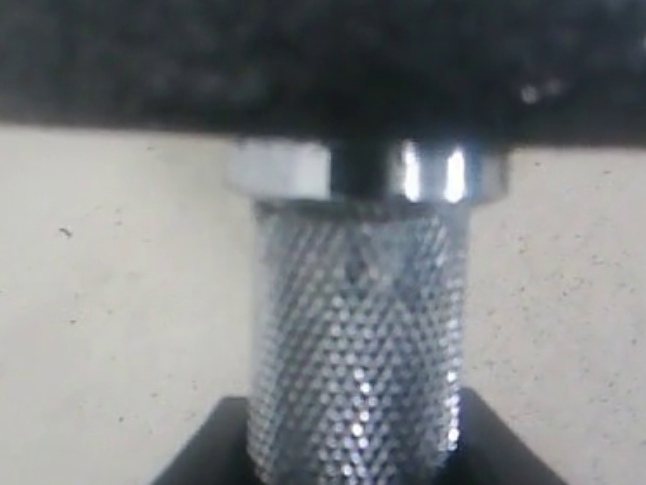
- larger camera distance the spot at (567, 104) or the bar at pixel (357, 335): the bar at pixel (357, 335)
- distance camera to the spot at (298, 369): 9.5 cm
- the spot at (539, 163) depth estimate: 24.8 cm
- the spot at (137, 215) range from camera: 28.1 cm
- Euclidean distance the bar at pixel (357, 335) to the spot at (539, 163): 17.0 cm
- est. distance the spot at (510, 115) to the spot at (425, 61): 0.8 cm
